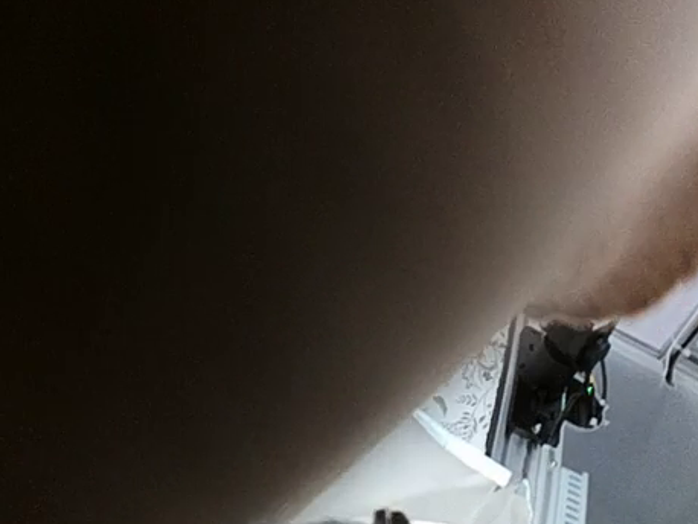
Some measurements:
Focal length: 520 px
**Give the 3D distance separating the point at x=515, y=477 and the point at x=677, y=337. Roughly is fine.**
approx. 45 cm

**Next, the distance between the point at x=599, y=506 and the point at x=648, y=515. Roughly is fine.**
approx. 8 cm

**the depth at the point at x=589, y=474? Roughly is fine.**
approx. 53 cm

